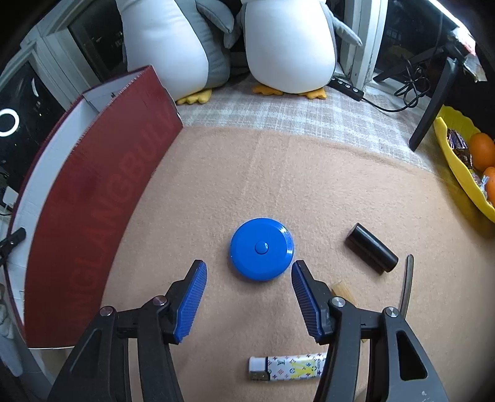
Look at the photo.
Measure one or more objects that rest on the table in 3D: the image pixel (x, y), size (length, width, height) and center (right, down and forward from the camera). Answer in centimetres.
black cylinder: [361, 241], [5.3, 1.6, 1.6], [10.5, 4.0, 13.3] cm

